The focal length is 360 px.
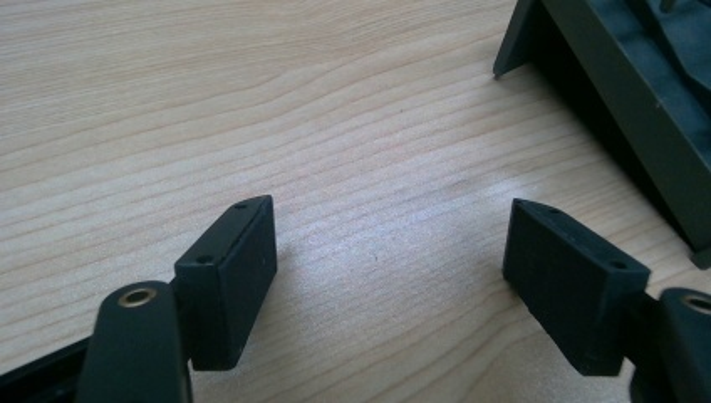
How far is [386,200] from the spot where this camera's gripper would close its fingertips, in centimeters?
0.9

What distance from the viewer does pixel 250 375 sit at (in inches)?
3.64

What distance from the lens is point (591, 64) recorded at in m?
0.112

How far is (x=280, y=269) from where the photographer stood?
4.20 inches

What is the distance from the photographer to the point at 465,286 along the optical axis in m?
0.105

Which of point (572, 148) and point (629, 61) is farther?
point (572, 148)

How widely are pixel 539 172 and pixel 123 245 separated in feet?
0.447

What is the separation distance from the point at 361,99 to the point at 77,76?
11.4 cm

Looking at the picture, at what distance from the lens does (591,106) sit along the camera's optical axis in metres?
0.139

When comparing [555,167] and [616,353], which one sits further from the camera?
[555,167]

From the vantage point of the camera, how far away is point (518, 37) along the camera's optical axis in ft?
0.435

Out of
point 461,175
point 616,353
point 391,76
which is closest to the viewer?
point 616,353

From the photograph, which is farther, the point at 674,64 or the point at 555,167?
the point at 555,167

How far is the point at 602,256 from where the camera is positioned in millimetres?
65

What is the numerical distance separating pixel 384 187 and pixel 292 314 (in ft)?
0.163

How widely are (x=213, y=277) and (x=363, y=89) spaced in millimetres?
101

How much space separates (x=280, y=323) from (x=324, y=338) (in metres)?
0.013

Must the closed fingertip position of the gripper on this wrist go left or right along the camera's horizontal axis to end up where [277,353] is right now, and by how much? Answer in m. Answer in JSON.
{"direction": "left", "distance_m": 0.031}

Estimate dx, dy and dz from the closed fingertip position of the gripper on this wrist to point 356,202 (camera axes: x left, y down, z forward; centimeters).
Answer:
(1.0, -0.6, 0.6)

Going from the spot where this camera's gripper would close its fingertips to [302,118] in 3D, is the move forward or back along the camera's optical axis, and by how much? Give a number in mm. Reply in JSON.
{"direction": "forward", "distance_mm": 22}

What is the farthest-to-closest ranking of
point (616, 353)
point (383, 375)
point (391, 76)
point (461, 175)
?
1. point (391, 76)
2. point (461, 175)
3. point (383, 375)
4. point (616, 353)

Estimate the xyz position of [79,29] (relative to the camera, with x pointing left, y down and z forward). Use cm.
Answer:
(12.1, -7.5, 15.8)

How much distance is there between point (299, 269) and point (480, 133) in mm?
81

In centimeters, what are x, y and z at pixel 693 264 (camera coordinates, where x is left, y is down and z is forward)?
(-10.1, 1.9, 10.7)

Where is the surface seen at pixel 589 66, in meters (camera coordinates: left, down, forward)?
(-0.074, -0.042, 0.113)

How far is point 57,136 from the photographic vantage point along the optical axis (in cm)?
12.9

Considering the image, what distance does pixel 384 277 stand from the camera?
0.347 ft
